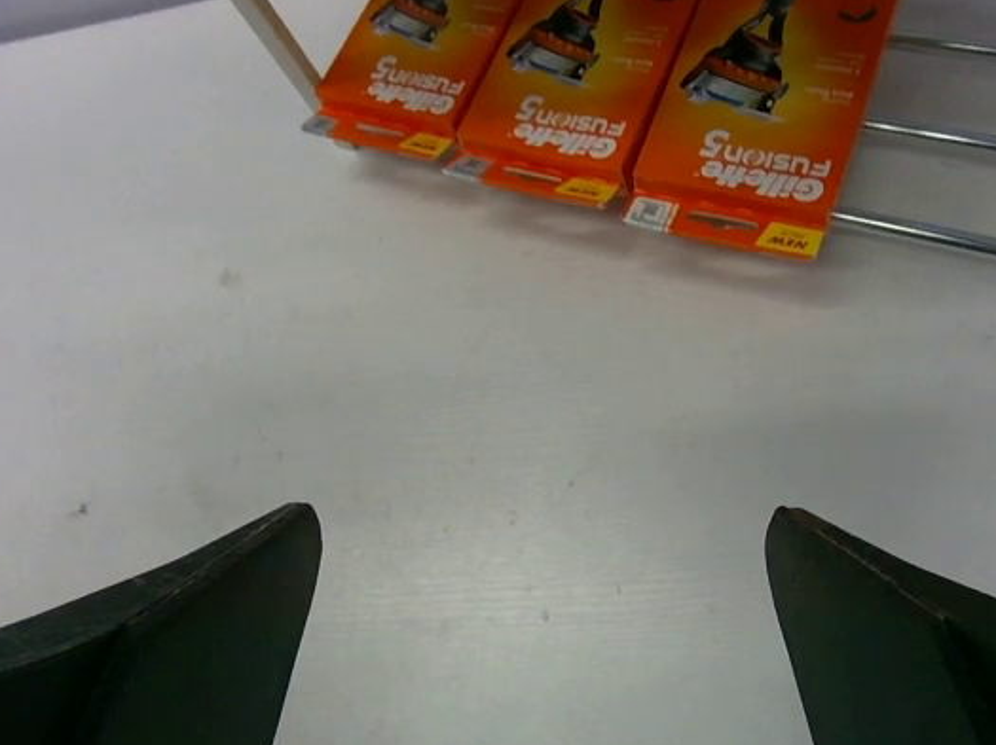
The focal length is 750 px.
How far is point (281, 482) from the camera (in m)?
0.432
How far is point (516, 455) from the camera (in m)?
0.403
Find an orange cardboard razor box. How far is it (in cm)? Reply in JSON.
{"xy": [746, 154], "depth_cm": 36.6}
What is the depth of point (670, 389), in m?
0.395
